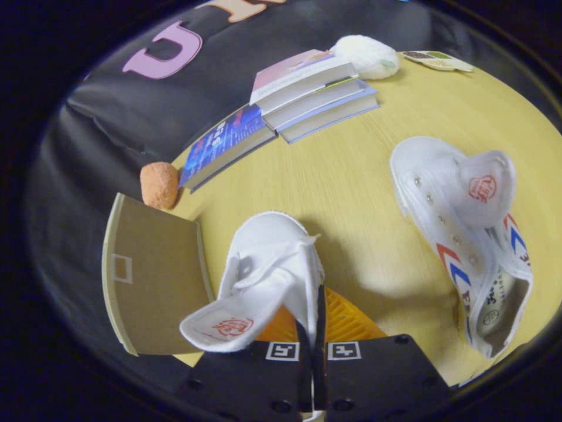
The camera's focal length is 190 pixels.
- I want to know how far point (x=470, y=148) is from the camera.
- It's 13.6 centimetres away.
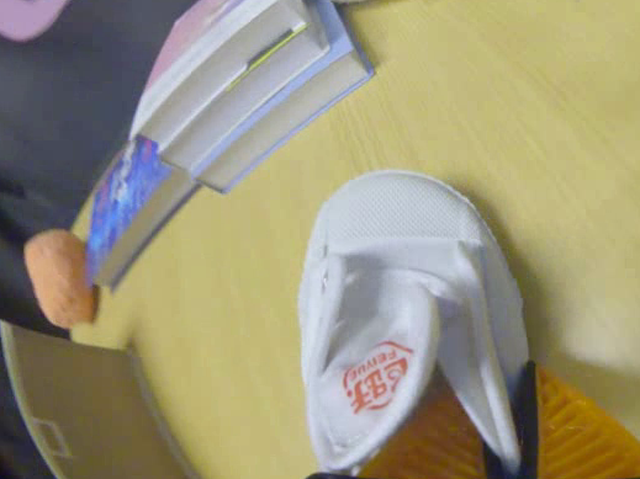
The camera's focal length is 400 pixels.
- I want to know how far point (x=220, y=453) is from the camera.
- It's 27.8 centimetres away.
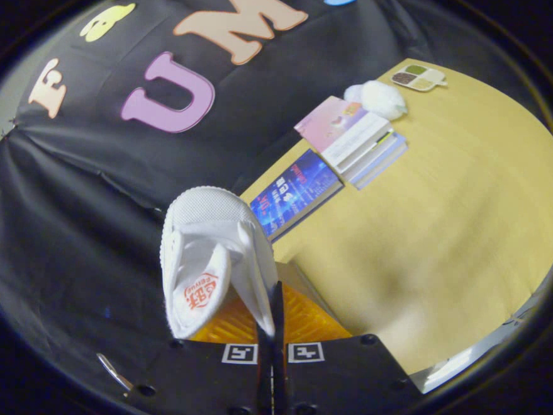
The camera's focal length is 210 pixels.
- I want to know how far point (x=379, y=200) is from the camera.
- It's 38.7 centimetres away.
